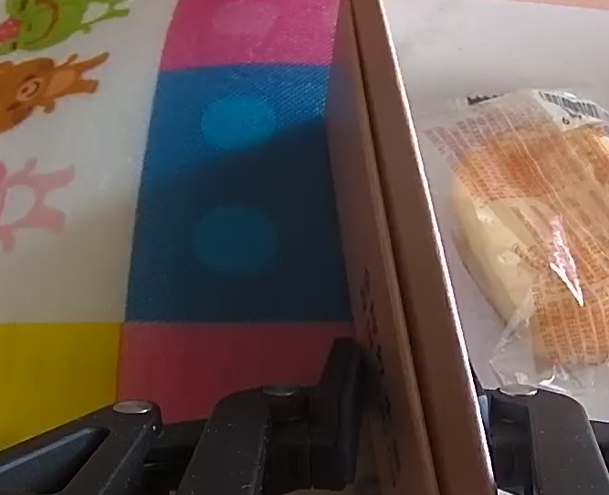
1. the spot at (304, 238) vs the spot at (330, 461), which is further away
Reply in plain English.
Looks like the spot at (304, 238).
2. Give me the range from the camera to the spot at (345, 263). A rough figure will do. Reply in plain English.
The spot at (345, 263) sits about 18 cm away.
3. How much more depth does the spot at (25, 15) have than the spot at (399, 402)? A rough figure will do. Reply in plain English.
Depth difference is 16 cm.
